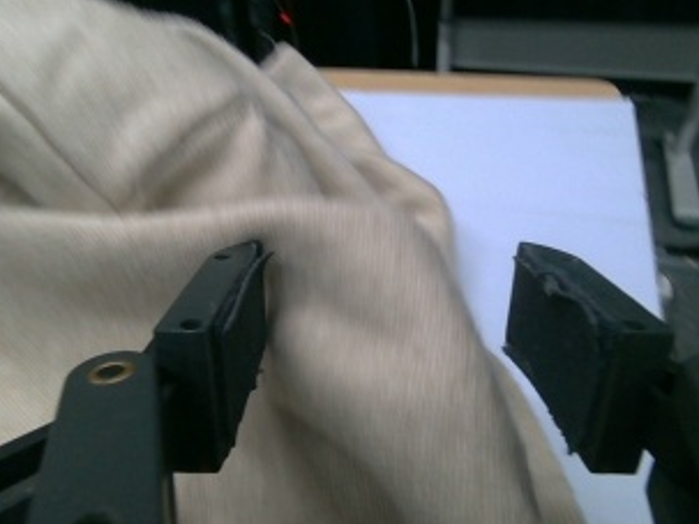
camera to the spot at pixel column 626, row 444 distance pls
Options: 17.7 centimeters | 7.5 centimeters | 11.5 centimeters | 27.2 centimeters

7.5 centimeters

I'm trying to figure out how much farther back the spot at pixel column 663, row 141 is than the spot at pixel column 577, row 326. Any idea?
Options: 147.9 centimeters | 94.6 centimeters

147.9 centimeters

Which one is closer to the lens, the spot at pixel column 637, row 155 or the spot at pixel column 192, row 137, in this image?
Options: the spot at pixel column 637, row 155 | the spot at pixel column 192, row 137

the spot at pixel column 192, row 137

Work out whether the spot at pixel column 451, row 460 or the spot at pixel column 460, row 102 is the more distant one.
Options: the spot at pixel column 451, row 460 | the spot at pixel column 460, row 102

the spot at pixel column 460, row 102

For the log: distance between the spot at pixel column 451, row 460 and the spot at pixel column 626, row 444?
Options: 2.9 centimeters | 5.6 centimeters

2.9 centimeters

